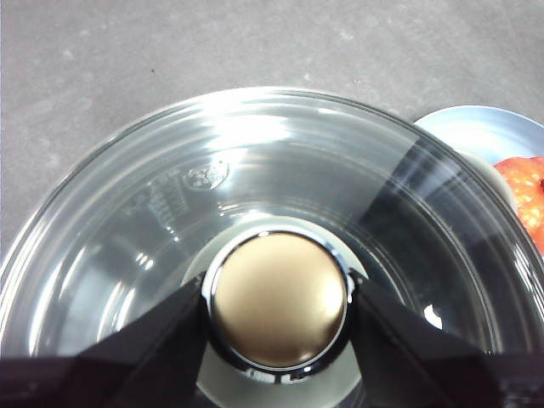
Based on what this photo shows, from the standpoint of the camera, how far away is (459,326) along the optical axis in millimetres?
170

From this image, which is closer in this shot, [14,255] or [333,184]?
[14,255]

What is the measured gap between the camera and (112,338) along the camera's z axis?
0.087 metres

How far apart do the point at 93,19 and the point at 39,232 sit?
34.4 cm

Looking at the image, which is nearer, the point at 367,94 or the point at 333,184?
the point at 333,184

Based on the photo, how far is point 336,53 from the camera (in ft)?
1.332

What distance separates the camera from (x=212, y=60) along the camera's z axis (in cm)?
39.3

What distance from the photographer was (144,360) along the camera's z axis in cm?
8.1

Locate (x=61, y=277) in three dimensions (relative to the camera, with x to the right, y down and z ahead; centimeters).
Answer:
(-8.9, 3.0, 15.9)

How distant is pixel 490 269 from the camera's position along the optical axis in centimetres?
16.5

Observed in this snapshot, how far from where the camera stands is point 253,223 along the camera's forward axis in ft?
0.434

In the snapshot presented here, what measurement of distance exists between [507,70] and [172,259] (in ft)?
1.321

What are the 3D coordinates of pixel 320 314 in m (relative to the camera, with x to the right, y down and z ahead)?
(0.011, 0.030, 0.106)

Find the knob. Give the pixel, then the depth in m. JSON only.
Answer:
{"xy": [279, 298], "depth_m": 0.107}

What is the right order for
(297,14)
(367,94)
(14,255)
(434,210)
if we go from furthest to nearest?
(297,14) → (367,94) → (434,210) → (14,255)

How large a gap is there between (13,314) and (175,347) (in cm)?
8.8

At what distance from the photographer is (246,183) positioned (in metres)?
0.191

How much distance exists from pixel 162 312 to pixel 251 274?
0.082 feet
